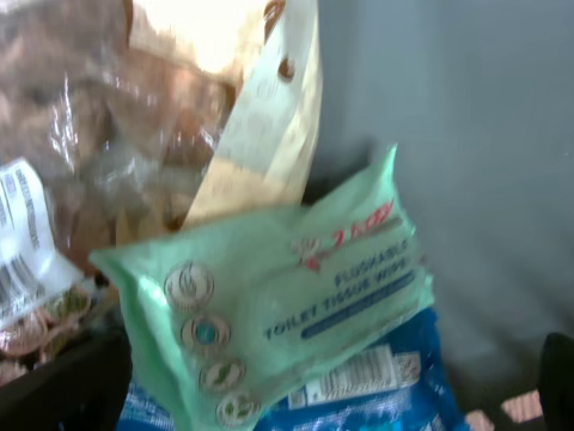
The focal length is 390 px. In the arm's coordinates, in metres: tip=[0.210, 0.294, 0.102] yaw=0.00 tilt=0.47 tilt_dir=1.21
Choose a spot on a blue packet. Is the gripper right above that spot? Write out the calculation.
Blue packet: pixel (385, 390)
Spot straight below the gripper: (309, 315)
Gap right in the picture ≈ 0.032 m
Gap up in the picture ≈ -0.037 m
Picture right, in the arm's axes = (cos(yaw), sin(yaw)) = (cos(0.00), sin(0.00)) = (1.000, 0.000)
Picture up, in the arm's axes = (-sin(yaw), cos(yaw)) = (0.000, 1.000)
Move = gap right × picture right + gap up × picture up = 0.032 × (1.000, 0.000) + (-0.037) × (0.000, 1.000) = (0.032, -0.037) m
Goal = tip + move = (0.210, 0.294) + (0.032, -0.037) = (0.242, 0.257) m
Length of the move = √(0.032² + (-0.037)²) = 0.049 m
Lined up (within 0.02 m)? 0.049 ≥ 0.02, so no
